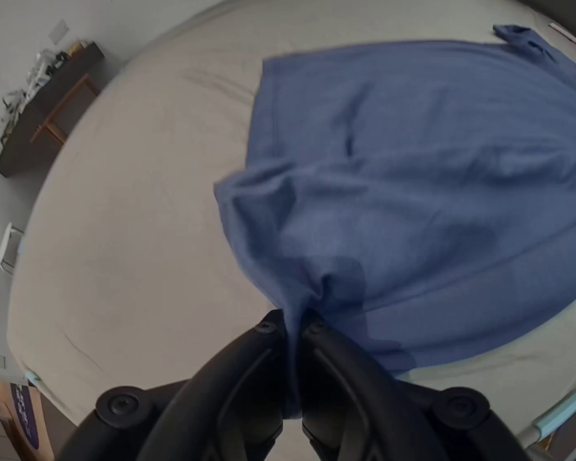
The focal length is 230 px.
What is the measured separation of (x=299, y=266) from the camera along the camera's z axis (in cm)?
13.2

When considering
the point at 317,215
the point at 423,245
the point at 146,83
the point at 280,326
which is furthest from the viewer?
the point at 146,83

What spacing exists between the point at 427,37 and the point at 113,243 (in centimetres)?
49.8

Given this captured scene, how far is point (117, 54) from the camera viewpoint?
0.852m

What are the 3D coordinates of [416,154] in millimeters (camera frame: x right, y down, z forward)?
(90, -52, 140)

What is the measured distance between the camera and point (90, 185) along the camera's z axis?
11.09 inches

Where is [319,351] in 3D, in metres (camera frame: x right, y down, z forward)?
(0.011, 0.045, 0.078)

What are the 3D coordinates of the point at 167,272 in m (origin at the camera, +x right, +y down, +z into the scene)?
(-0.097, 0.035, 0.170)

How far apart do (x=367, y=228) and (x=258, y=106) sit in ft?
0.590

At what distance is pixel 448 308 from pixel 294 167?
13.9 centimetres

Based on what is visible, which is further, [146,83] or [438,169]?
[146,83]

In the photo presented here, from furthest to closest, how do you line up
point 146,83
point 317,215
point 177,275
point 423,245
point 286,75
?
point 146,83 > point 286,75 > point 177,275 > point 317,215 > point 423,245

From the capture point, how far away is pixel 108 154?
0.997ft

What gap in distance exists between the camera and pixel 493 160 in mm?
118

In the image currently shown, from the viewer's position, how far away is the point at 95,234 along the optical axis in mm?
224

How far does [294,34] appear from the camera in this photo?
0.306 m

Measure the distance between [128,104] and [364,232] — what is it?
1.808ft

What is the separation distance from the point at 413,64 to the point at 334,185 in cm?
19.4

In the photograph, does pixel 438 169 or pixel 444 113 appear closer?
pixel 438 169

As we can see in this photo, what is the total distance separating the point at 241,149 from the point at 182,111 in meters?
0.155

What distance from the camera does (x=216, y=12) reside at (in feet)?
2.118

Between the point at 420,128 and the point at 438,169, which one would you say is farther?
the point at 420,128

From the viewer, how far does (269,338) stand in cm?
8.5
